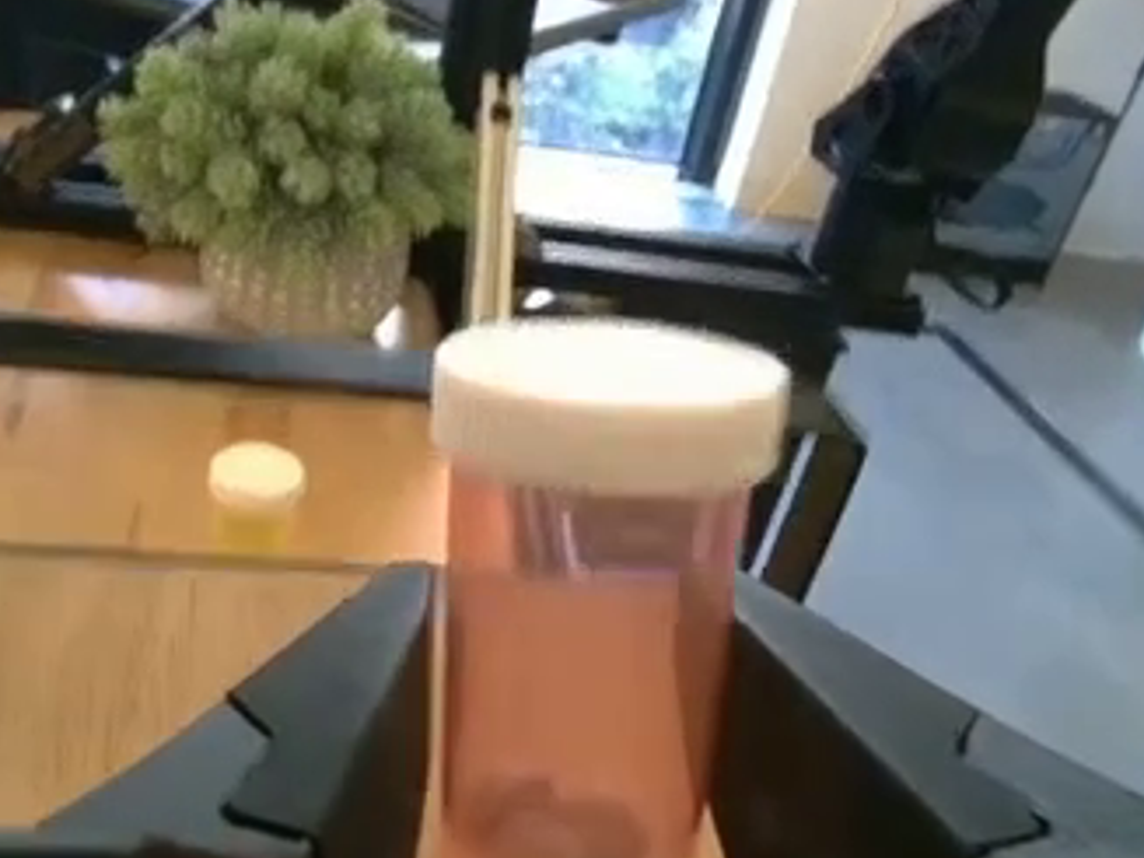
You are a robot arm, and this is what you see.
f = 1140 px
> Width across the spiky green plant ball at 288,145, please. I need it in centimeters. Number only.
10.8
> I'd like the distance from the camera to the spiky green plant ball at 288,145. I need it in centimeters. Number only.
46.3
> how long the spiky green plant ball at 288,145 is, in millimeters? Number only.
155
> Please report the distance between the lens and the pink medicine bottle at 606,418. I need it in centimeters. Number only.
8.8
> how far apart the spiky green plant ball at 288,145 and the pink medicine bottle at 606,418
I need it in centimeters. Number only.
40.1
